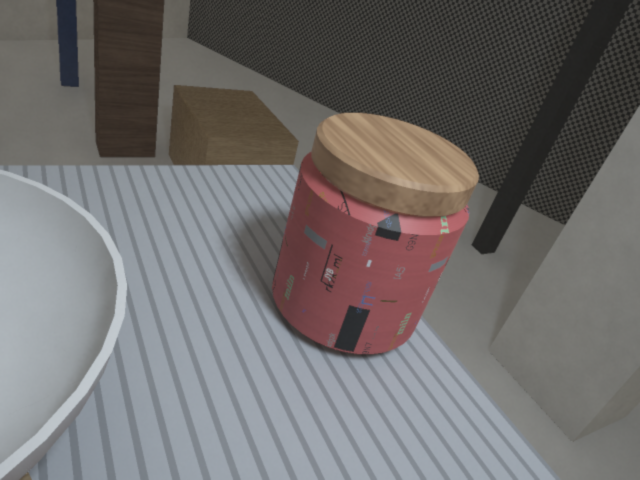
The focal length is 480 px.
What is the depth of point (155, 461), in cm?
17.2
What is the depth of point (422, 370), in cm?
24.0
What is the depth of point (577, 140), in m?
2.12
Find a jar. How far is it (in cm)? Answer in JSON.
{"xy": [370, 231], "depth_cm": 19.3}
